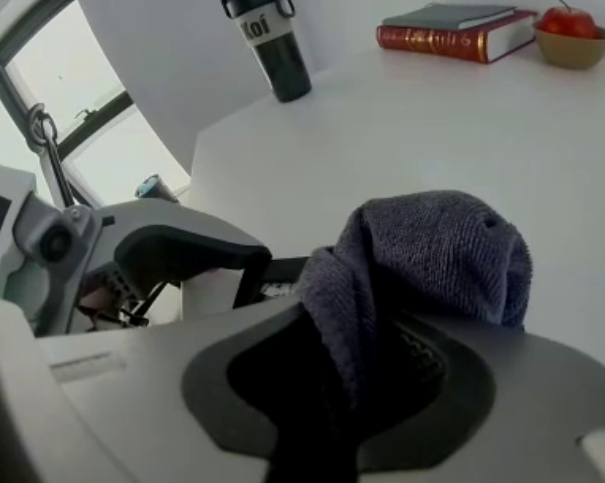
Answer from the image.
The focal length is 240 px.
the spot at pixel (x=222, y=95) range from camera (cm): 120.0
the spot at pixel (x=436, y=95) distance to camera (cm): 21.7
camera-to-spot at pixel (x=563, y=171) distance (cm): 10.7
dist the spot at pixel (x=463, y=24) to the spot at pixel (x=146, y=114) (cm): 156.5
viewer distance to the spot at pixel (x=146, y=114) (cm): 117.6
